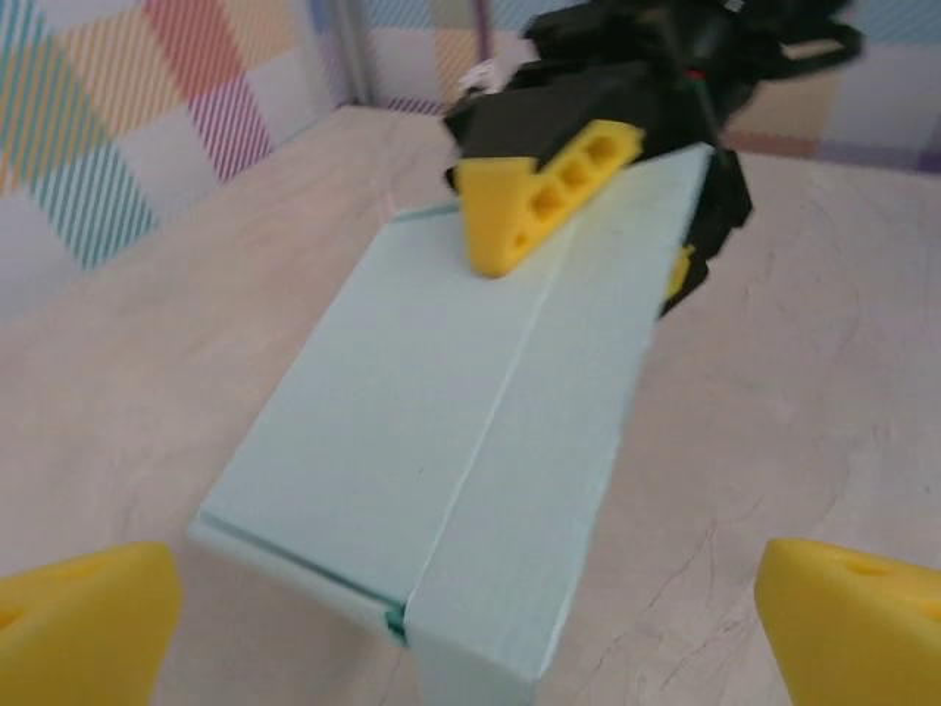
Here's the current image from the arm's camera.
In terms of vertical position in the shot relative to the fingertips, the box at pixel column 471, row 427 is further up.
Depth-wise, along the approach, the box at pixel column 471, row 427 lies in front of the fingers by 2.4 in.
